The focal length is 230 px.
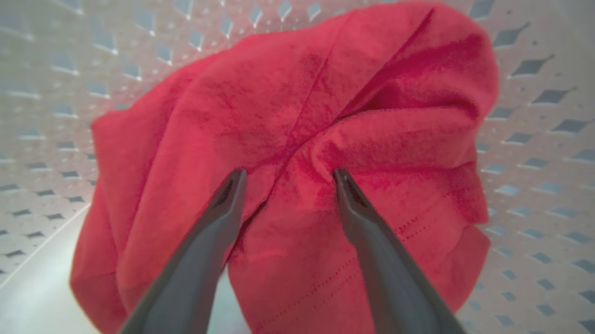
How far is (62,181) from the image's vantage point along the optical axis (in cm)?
9.2

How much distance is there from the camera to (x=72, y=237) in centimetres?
11.8

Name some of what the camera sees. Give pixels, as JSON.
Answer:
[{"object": "basket", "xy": [535, 138]}]

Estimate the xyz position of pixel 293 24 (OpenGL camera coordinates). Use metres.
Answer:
(-0.001, 0.054, -0.089)

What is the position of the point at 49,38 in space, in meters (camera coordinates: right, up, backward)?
(-0.065, 0.032, -0.055)

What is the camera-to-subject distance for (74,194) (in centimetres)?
10.4

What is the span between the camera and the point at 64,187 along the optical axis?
9.6 cm

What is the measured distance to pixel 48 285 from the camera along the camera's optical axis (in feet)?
0.388

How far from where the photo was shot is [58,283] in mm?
120

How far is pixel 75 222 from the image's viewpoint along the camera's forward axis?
0.116 metres

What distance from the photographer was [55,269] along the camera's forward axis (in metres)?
0.118
